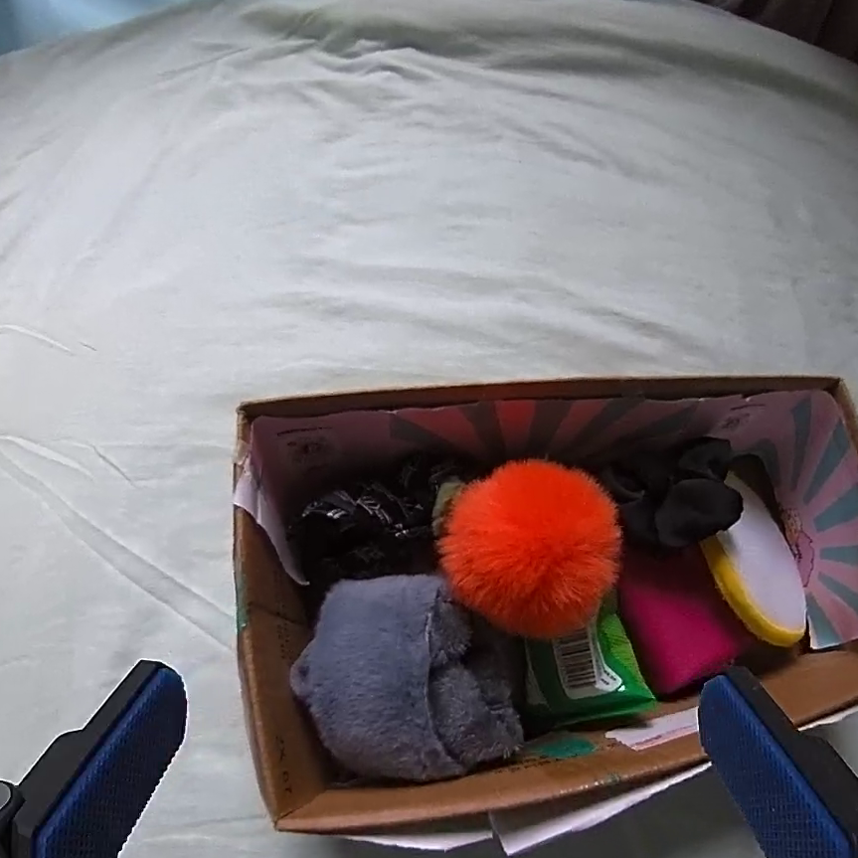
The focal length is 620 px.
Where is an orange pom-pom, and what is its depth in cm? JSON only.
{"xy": [530, 547], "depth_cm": 23.4}
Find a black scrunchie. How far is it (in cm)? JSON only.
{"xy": [678, 504], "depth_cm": 28.0}
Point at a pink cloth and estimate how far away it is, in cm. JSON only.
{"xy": [673, 628], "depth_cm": 29.3}
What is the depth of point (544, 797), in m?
0.206
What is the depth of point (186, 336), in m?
0.367
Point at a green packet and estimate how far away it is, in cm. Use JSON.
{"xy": [584, 671], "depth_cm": 27.0}
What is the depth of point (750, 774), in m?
0.093
